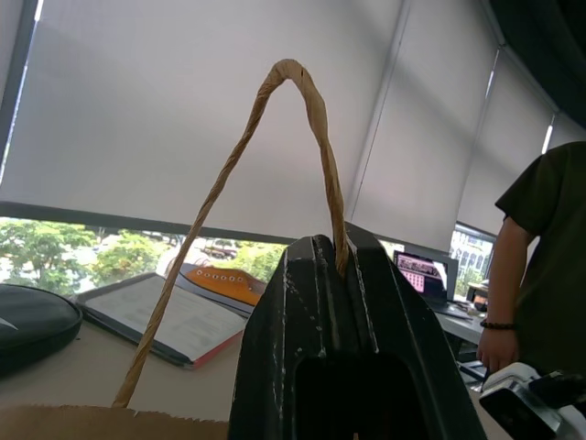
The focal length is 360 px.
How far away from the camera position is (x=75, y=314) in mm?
494

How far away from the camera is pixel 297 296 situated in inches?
2.59

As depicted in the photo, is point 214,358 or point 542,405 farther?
point 214,358

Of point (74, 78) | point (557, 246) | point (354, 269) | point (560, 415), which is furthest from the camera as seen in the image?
point (557, 246)

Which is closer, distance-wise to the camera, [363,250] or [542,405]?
[363,250]

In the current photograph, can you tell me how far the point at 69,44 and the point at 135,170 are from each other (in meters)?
0.259

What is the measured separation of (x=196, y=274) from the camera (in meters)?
0.775

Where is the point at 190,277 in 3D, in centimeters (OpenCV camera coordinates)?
(-21.4, 12.4, 77.0)

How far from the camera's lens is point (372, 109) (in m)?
1.434

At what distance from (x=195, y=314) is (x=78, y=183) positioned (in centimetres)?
36.2

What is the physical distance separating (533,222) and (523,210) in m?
0.039

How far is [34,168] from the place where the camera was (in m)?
0.639

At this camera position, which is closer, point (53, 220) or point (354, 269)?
point (354, 269)

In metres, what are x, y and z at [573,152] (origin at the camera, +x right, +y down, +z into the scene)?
(0.736, -0.173, 0.930)

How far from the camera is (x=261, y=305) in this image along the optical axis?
0.226ft

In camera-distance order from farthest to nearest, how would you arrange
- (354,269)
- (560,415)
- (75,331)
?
(75,331) > (560,415) > (354,269)

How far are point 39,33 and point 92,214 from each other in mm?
328

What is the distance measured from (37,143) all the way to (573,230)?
1.193 metres

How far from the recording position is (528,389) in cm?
24.0

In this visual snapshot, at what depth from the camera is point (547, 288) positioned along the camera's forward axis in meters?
0.901

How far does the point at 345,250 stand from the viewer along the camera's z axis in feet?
0.248

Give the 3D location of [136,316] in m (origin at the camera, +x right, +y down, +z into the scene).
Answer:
(-0.230, 0.145, 0.534)
